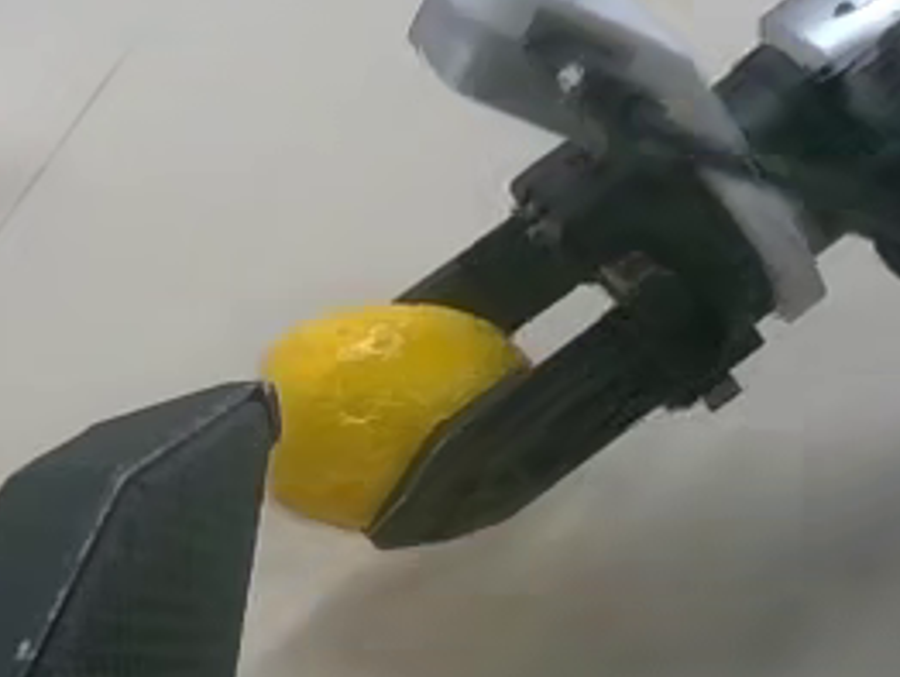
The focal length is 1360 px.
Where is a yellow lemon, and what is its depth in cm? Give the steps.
Position in the image: (365, 379)
Endpoints: (298, 327), (421, 447)
Span in pixels = √((421 − 298)² + (447 − 327)²) = 172 px
Actual span ≈ 4.2 cm
Distance from the camera = focal length × actual span ÷ span in pixels = 1360 × 4.2 ÷ 172 = 33.2 cm
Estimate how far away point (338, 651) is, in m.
0.341
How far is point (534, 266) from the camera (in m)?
0.338
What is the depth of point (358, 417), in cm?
31.2
